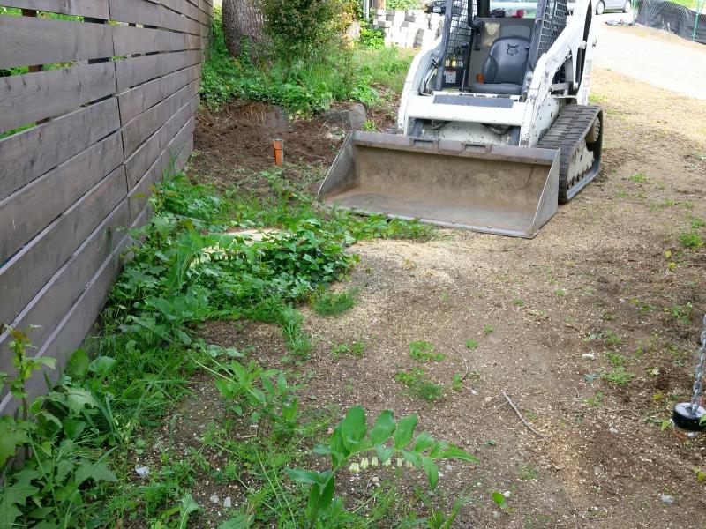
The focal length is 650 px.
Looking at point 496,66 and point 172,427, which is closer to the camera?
point 172,427

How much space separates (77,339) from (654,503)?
2602 millimetres

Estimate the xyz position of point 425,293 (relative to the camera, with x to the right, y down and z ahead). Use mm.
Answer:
(506, 199, 4520)

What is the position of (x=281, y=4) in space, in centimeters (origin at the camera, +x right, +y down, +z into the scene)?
(-106, -387, 967)

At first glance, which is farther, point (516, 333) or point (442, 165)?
point (442, 165)

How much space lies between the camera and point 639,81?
49.5 ft

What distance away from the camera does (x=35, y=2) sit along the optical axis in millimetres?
2564

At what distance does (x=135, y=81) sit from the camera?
4445 mm

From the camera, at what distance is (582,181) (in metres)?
7.36

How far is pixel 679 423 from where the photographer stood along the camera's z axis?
307 cm

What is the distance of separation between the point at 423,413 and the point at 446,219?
312cm

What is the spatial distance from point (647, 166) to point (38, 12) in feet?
25.1

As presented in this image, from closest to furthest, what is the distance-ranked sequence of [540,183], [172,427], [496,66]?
1. [172,427]
2. [540,183]
3. [496,66]

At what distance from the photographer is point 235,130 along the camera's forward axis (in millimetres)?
8680

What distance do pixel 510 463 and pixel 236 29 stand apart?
32.6ft

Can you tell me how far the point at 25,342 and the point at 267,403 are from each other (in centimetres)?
111

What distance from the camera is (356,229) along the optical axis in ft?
18.6

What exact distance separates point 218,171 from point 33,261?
496cm

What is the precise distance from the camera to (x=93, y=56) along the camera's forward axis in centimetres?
338

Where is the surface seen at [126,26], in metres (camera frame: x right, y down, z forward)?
(-1.49, -1.56, 4.27)

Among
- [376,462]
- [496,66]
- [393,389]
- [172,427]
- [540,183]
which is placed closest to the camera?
[376,462]

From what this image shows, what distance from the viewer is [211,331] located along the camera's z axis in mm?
3721

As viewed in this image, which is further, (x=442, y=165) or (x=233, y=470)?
(x=442, y=165)
